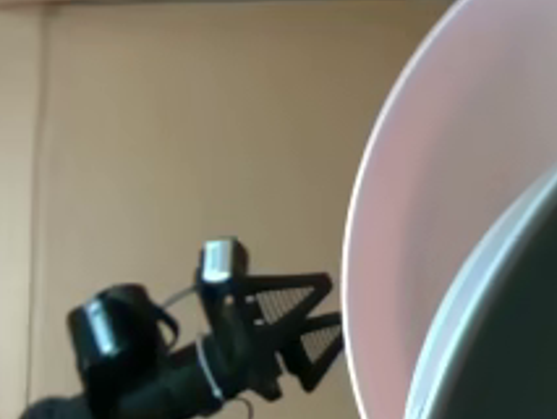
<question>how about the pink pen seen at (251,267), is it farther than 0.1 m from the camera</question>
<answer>not visible</answer>
<question>More than 2 m between the camera and the spot at pixel (92,14)?</question>
<answer>no</answer>
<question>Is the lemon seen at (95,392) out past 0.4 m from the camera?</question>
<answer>lemon not visible</answer>
<question>How far does the spot at pixel (173,53) lie from the point of view of this shot, in metres?</question>
<answer>1.2 m</answer>
